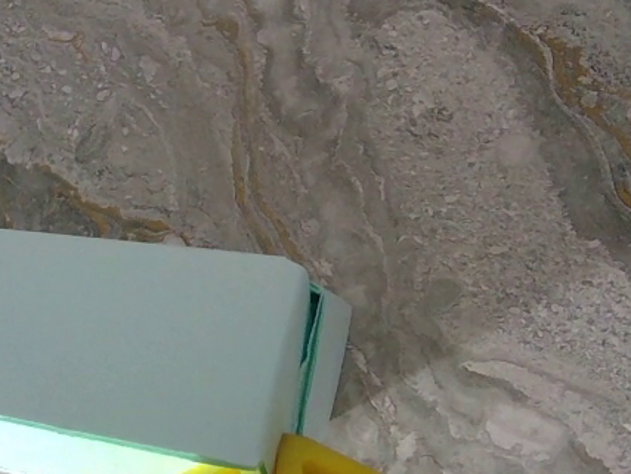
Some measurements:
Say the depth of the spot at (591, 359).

I'd say 189 mm.

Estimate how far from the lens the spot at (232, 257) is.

Close to 100 mm.

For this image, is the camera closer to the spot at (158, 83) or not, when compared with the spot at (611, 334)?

No

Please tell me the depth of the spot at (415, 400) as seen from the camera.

I'd say 193 mm.

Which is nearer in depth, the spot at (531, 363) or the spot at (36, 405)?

Pretty sure it's the spot at (36, 405).

